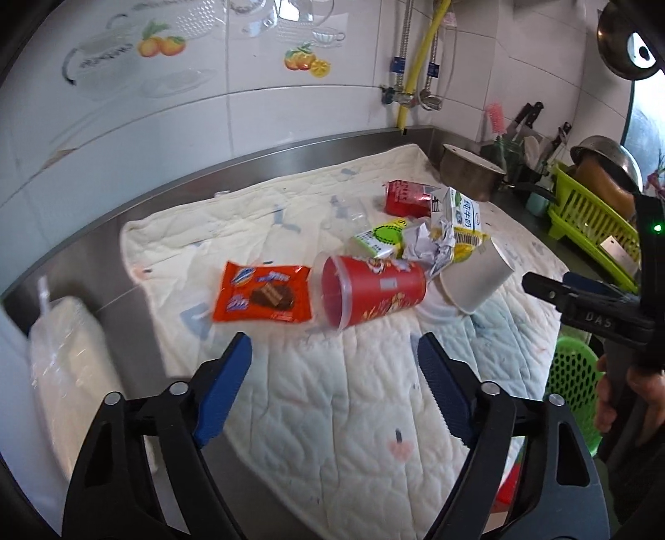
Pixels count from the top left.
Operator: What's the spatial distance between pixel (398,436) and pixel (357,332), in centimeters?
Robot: Around 12.5 centimeters, point to point.
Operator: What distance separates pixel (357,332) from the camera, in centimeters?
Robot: Looks like 28.1 centimeters.
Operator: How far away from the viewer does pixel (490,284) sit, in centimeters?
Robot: 26.6 centimeters, roughly.
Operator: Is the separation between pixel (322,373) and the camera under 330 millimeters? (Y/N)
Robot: Y
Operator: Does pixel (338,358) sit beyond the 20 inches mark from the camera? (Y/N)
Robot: N
